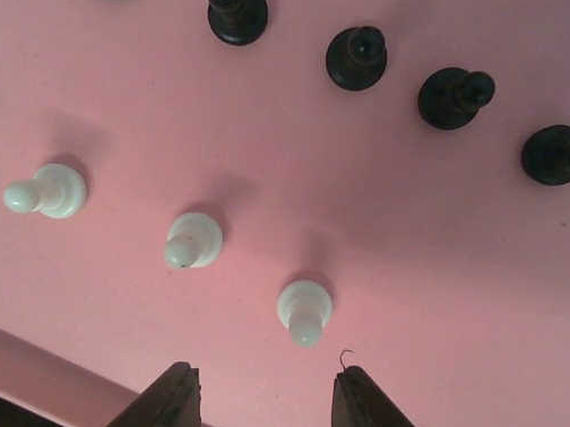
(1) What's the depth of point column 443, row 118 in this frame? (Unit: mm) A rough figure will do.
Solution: 116
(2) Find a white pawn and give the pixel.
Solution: column 304, row 306
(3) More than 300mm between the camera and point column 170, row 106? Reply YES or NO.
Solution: NO.
